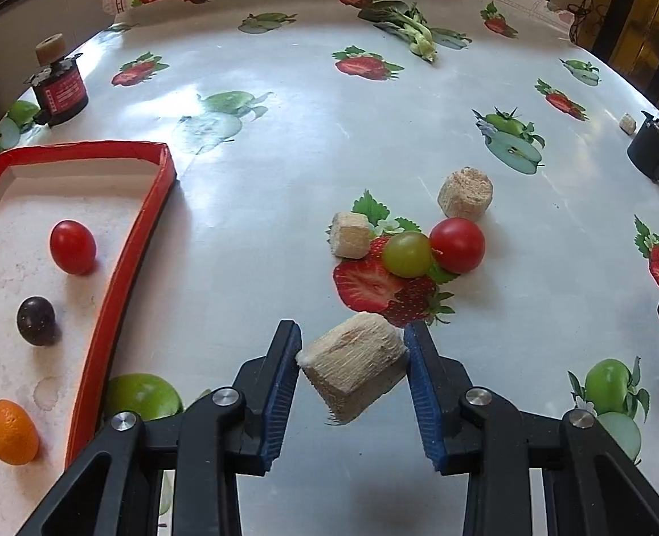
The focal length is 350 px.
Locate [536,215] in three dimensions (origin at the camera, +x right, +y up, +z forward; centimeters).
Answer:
(15.5, 3.7, 22.9)

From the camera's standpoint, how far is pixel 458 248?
181mm

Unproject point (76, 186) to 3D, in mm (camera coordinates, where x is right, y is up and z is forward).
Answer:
(-200, 58, 218)

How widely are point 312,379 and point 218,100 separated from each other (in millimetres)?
276

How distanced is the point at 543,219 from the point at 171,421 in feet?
0.855

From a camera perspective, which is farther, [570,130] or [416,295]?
[570,130]

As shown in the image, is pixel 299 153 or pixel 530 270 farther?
pixel 299 153

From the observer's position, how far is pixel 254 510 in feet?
0.417

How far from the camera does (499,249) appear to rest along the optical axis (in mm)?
210

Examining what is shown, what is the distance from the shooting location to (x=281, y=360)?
101 millimetres

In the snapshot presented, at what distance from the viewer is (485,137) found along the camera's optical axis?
0.275 metres

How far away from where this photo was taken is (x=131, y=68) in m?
0.328

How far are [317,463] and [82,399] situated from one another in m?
0.109

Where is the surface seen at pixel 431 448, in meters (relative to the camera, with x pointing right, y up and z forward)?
(0.024, -0.044, 0.075)

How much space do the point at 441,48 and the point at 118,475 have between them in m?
0.506

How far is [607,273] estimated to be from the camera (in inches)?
8.00

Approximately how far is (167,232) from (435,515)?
215mm

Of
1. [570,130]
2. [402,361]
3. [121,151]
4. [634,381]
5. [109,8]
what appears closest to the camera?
[402,361]

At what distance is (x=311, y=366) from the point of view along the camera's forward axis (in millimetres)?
102

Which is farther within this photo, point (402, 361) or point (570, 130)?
point (570, 130)

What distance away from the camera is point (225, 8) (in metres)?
0.425

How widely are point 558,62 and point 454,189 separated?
497 millimetres

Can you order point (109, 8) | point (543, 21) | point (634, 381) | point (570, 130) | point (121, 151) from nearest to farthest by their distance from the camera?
point (634, 381) < point (121, 151) < point (570, 130) < point (109, 8) < point (543, 21)
